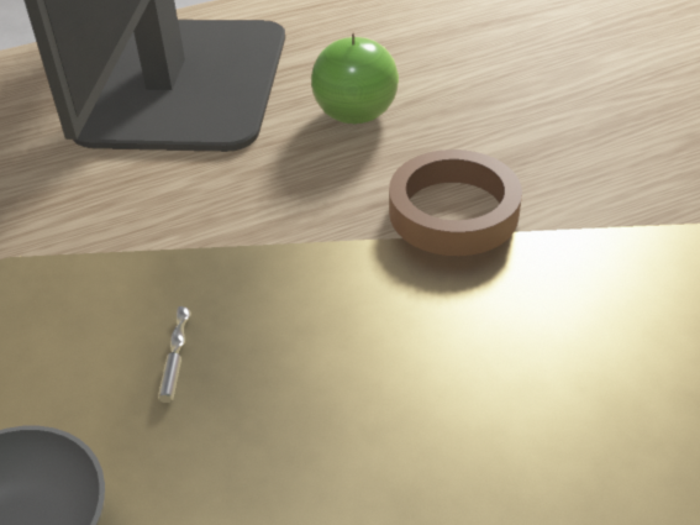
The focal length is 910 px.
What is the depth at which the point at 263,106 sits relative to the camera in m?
0.820

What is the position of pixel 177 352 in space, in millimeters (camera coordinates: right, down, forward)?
(-116, 60, 607)

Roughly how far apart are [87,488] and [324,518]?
0.138 meters

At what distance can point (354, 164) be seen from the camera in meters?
0.766

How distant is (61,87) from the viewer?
56.9cm

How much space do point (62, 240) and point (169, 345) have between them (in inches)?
5.97

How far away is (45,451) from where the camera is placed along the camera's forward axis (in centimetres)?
53.9

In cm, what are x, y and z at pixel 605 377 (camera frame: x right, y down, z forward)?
(16.5, 7.4, 58.9)

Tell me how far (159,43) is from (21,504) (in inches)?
17.34

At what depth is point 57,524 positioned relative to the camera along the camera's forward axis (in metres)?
0.518

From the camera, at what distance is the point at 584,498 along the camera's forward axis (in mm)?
525

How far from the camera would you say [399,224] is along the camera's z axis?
69.0cm

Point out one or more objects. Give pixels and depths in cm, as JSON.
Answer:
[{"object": "monitor", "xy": [96, 6], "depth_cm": 62.2}]

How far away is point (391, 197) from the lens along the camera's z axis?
0.694 meters
